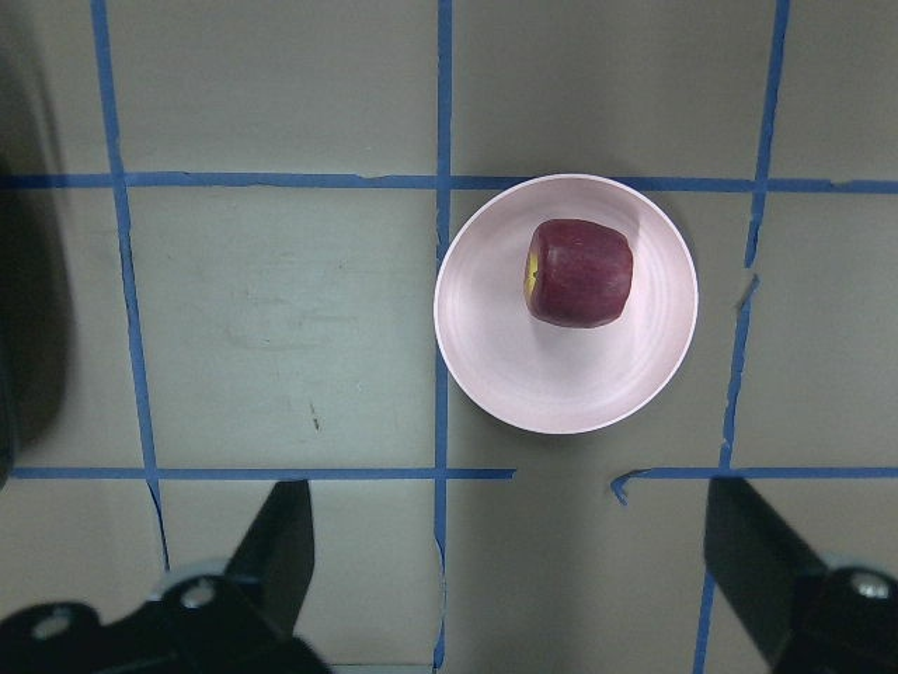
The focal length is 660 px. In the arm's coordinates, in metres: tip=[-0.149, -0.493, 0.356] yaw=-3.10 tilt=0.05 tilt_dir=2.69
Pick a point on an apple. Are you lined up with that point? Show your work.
Apple: pixel (578, 273)
Spot straight below the gripper: (463, 280)
Gap right in the picture ≈ 0.074 m
Gap up in the picture ≈ 0.014 m
Picture right, in the arm's axes = (cos(yaw), sin(yaw)) = (cos(-3.10), sin(-3.10)) = (-0.999, -0.042)
Picture up, in the arm's axes = (-sin(yaw), cos(yaw)) = (0.042, -0.999)
Move = gap right × picture right + gap up × picture up = 0.074 × (-0.999, -0.042) + 0.014 × (0.042, -0.999) = (-0.073, -0.017) m
Goal = tip + move = (-0.149, -0.493) + (-0.073, -0.017) = (-0.222, -0.510) m
Length of the move = √((-0.073)² + (-0.017)²) = 0.075 m
Lined up (within 0.02 m)? 0.075 ≥ 0.02, so no
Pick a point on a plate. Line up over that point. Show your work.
Plate: pixel (561, 379)
Spot straight below the gripper: (463, 280)
Gap right in the picture ≈ 0.078 m
Gap up in the picture ≈ -0.083 m
Picture right, in the arm's axes = (cos(yaw), sin(yaw)) = (cos(-3.10), sin(-3.10)) = (-0.999, -0.042)
Picture up, in the arm's axes = (-sin(yaw), cos(yaw)) = (0.042, -0.999)
Move = gap right × picture right + gap up × picture up = 0.078 × (-0.999, -0.042) + (-0.083) × (0.042, -0.999) = (-0.081, 0.080) m
Goal = tip + move = (-0.149, -0.493) + (-0.081, 0.080) = (-0.230, -0.413) m
Length of the move = √((-0.081)² + 0.080²) = 0.114 m
Already lined up (within 0.02 m)? 0.114 ≥ 0.02, so no
